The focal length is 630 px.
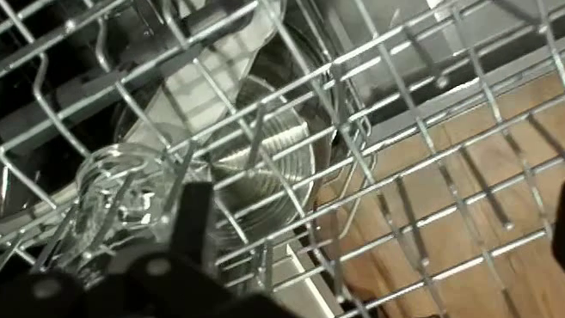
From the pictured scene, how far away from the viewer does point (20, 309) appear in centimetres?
10.2

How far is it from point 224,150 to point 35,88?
115 mm

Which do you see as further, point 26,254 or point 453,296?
point 453,296

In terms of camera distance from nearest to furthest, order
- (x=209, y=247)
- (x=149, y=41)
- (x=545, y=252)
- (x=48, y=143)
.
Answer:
(x=209, y=247)
(x=149, y=41)
(x=48, y=143)
(x=545, y=252)

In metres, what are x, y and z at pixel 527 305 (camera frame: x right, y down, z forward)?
(0.436, 0.261, 1.139)

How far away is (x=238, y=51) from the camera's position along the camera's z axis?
1.215 feet

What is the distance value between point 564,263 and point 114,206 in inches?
11.40

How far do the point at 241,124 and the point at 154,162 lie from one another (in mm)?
75

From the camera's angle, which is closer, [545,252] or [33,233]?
[33,233]

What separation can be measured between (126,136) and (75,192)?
0.049 metres

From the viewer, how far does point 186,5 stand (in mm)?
354

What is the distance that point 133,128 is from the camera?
39.6 centimetres

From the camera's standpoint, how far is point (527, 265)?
3.631 feet

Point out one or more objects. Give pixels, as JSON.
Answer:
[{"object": "clear glass vessel", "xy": [122, 199]}, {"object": "wire rack", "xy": [331, 67]}]

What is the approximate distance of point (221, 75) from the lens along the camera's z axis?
38.1 centimetres

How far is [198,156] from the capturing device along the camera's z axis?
385 millimetres

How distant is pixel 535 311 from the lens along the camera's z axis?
44.95 inches

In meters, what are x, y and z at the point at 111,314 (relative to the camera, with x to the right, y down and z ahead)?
(-0.030, 0.027, 0.111)
